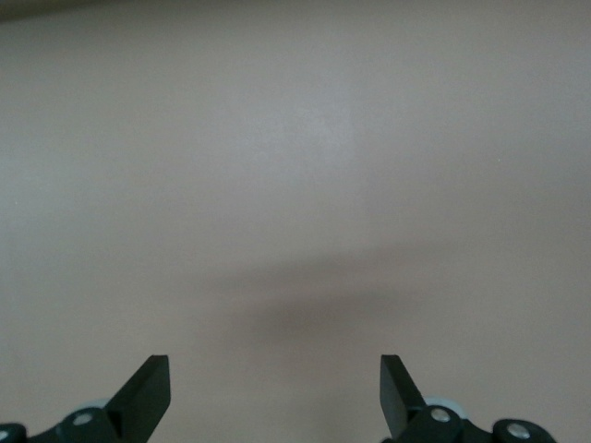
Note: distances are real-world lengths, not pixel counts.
**What distance separates the spot at 416,380 from the spot at 396,290?**
16.2 centimetres.

**Which of the spot at 470,423 and the spot at 396,290 is at the front, depth-wise?**
The spot at 470,423.

**what is distance of the spot at 325,234 to the camera**
58.4 centimetres.

**How far from the camera would you say the spot at 90,363 is?**
62.4 centimetres.

**how far is it the spot at 325,234 to the spot at 385,153**
16.0 centimetres.

**What is the depth value of the spot at 416,380?**
60.4 centimetres.

**depth of the spot at 385,153**
56.5 centimetres.

**The spot at 568,20 is how far from the camera?**
53.3 centimetres.

